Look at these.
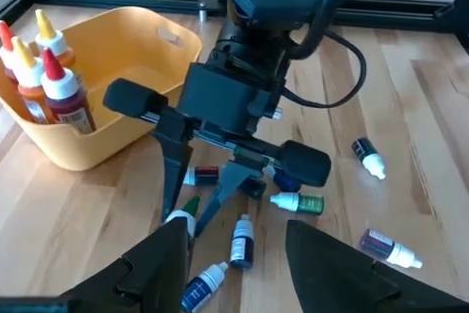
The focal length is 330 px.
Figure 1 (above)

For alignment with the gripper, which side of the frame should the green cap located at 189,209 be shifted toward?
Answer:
Right.
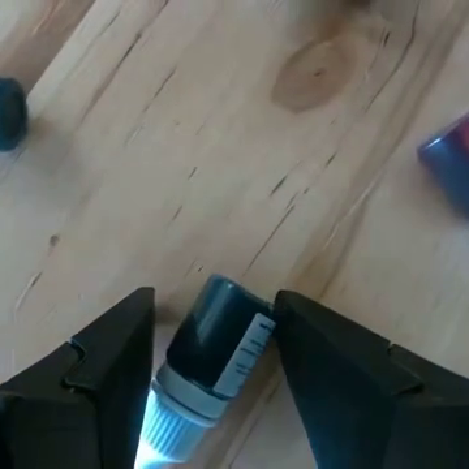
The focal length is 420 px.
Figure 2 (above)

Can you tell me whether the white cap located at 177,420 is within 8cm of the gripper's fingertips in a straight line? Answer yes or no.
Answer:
Yes.
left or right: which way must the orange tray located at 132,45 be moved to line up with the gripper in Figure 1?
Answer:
Right.
